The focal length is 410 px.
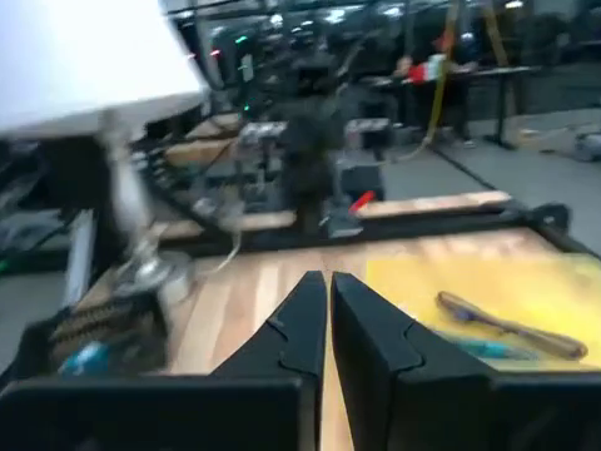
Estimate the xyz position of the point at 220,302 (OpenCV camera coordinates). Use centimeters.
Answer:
(-11.0, 10.7, 56.5)

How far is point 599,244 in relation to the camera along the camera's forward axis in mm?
2291

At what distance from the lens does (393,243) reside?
2.214 feet

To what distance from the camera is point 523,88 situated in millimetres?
4441

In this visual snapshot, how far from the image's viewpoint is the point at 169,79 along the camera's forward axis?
17.64 inches

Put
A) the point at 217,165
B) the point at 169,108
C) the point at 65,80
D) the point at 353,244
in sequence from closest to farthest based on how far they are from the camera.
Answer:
1. the point at 65,80
2. the point at 169,108
3. the point at 353,244
4. the point at 217,165

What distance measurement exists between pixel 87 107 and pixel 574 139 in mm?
4852

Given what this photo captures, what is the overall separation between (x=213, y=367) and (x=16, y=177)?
0.638 m

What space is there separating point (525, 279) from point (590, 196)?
3.025 m

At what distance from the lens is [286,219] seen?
0.799m

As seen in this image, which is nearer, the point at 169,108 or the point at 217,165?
the point at 169,108

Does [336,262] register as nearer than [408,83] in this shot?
Yes

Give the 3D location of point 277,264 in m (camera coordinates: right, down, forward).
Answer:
(-0.037, 0.062, 0.649)

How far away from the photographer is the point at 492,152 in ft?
13.700

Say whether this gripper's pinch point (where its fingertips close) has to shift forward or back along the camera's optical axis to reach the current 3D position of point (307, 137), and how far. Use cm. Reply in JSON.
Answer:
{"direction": "forward", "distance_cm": 36.9}

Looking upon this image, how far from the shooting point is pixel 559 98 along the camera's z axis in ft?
14.687

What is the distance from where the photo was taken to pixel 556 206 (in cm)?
67.3

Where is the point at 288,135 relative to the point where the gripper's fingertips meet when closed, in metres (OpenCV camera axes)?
(-0.023, -0.124, 0.371)

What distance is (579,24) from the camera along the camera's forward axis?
4.104 m

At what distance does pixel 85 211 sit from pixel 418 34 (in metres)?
4.256

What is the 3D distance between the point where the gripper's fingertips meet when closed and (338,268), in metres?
0.516

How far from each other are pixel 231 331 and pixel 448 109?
4356mm

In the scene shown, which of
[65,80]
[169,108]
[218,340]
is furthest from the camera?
[169,108]

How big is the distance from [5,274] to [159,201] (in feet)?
1.133

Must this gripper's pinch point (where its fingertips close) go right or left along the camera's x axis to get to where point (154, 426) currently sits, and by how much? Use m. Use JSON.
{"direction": "left", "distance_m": 0.022}

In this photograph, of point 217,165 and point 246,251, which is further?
point 217,165

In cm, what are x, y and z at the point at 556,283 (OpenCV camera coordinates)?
(30.2, 6.9, 48.2)
